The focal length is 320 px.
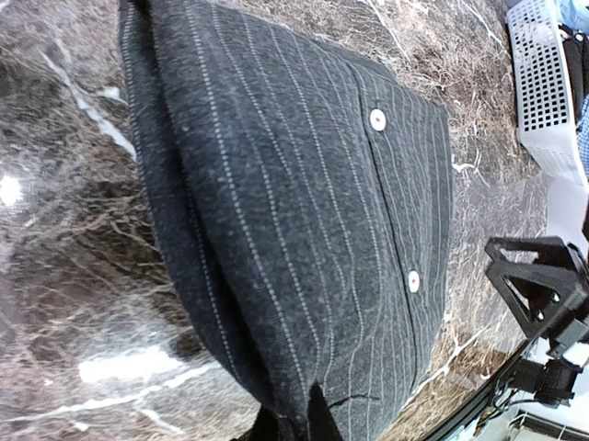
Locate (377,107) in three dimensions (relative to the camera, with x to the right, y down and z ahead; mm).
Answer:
(52, -65, 167)

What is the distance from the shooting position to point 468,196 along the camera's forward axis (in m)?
0.31

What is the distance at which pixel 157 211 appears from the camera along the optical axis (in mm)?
82

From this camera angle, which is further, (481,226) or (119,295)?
(481,226)

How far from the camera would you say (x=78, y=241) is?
0.436 ft

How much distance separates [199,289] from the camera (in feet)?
0.27

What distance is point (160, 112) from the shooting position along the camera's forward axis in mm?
82

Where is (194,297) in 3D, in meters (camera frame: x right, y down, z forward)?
(-0.025, 0.021, 0.082)

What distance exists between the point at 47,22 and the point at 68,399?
206 millimetres

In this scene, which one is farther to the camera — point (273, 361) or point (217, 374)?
point (217, 374)

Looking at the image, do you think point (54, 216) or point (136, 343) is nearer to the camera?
point (54, 216)

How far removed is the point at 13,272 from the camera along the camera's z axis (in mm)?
115

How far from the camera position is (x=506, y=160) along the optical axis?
1.212 feet

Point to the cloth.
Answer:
(304,211)

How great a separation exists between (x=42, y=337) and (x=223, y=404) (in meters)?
0.12

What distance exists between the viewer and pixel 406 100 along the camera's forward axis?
0.655ft

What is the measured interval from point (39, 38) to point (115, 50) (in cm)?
4.6

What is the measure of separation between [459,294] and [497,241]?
96 millimetres
